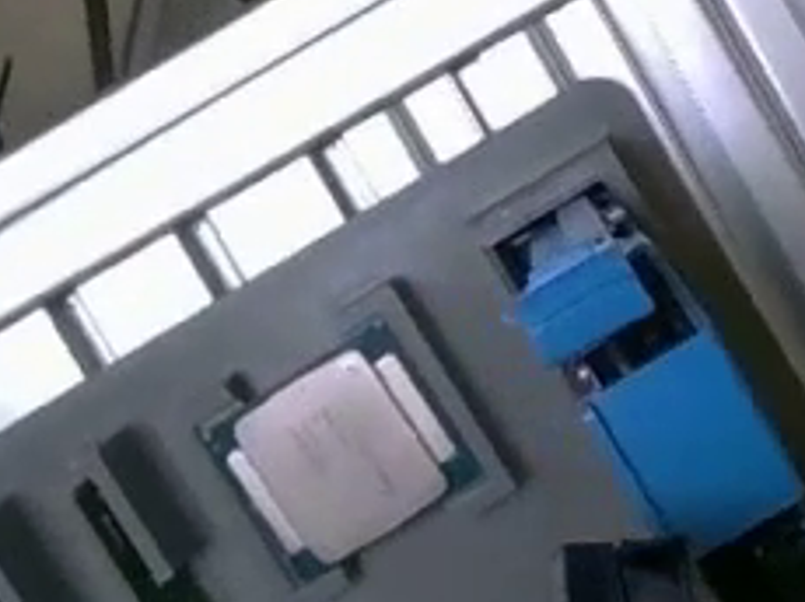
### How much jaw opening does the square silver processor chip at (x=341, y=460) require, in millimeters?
47 millimetres

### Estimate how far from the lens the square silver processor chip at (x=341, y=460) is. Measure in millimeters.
330 millimetres

